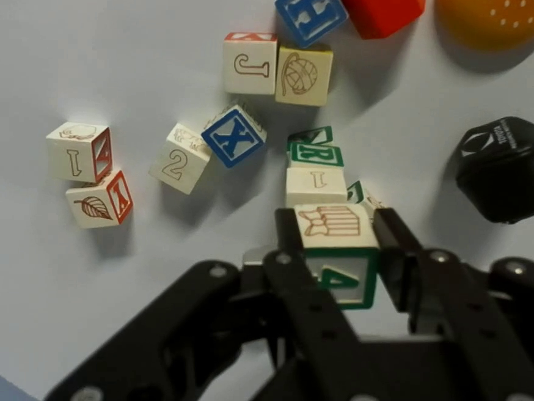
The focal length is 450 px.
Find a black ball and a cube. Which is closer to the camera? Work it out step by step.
Black ball: at (513, 175), depth ≈ 25.2 cm
Cube: at (330, 224), depth ≈ 16.6 cm
Comparison: 16.6 < 25.2
Answer: cube
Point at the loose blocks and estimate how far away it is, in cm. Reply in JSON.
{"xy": [250, 67], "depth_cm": 25.1}
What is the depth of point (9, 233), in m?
0.361
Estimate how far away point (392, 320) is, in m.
0.369
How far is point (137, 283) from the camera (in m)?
0.372
